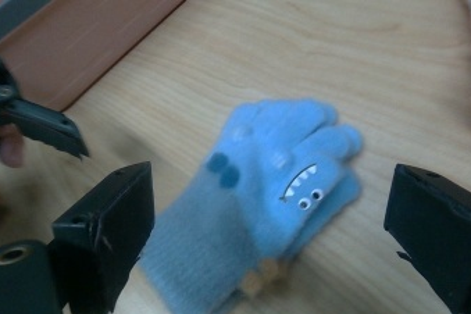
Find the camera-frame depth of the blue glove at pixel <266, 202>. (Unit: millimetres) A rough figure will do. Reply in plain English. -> 160mm, roughly.
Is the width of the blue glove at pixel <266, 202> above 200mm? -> no
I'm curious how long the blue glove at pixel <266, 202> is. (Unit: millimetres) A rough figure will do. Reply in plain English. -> It's 142mm long.
